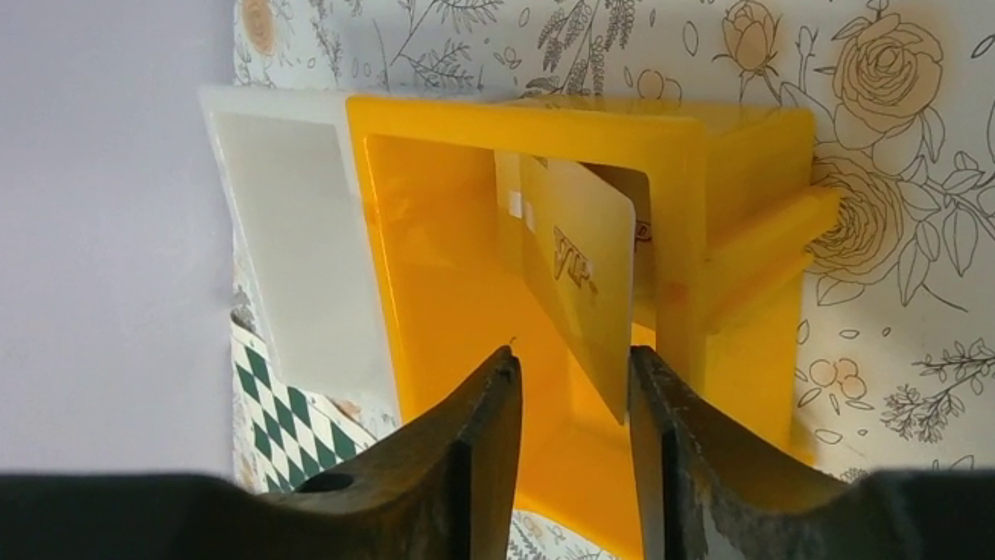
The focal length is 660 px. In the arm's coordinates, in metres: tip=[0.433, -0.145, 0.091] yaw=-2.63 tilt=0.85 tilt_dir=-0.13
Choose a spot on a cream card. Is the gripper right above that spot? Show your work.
Cream card: pixel (583, 264)
Going straight down, the gripper lands at: (602, 345)
Offset right in the picture ≈ -0.010 m
Offset up in the picture ≈ 0.016 m
Picture right, in the arm's axes = (cos(yaw), sin(yaw)) = (cos(-2.63), sin(-2.63)) = (-0.872, -0.490)
Picture up, in the arm's axes = (-sin(yaw), cos(yaw)) = (0.490, -0.872)
Move = offset right · picture right + offset up · picture up = -0.010 · (-0.872, -0.490) + 0.016 · (0.490, -0.872) = (0.017, -0.009) m
New position = tip + move = (0.433, -0.145) + (0.017, -0.009) = (0.450, -0.154) m
Distance to move = √(0.017² + (-0.009)²) = 0.019 m
Lined up (within 0.02 m)? 0.019 < 0.02, so yes
